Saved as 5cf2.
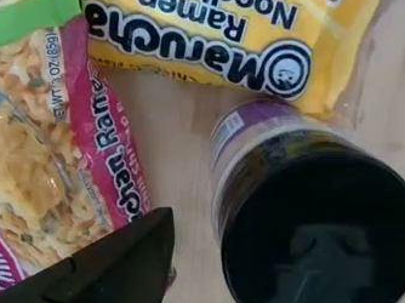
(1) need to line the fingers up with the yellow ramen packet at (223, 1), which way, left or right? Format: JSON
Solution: {"value": "left"}
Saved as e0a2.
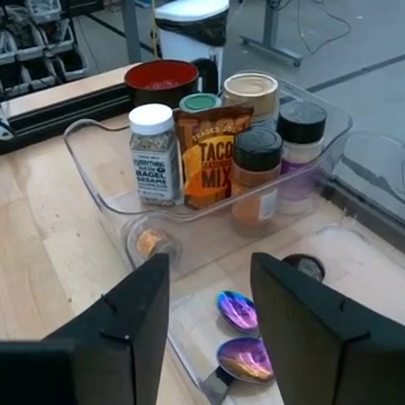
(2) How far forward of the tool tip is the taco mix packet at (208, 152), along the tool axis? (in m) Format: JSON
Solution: {"value_m": 0.262}
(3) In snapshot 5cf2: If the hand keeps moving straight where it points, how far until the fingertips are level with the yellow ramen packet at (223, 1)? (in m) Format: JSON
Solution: {"value_m": 0.055}
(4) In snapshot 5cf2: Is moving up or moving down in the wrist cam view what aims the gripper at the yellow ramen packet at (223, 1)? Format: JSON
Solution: {"value": "up"}
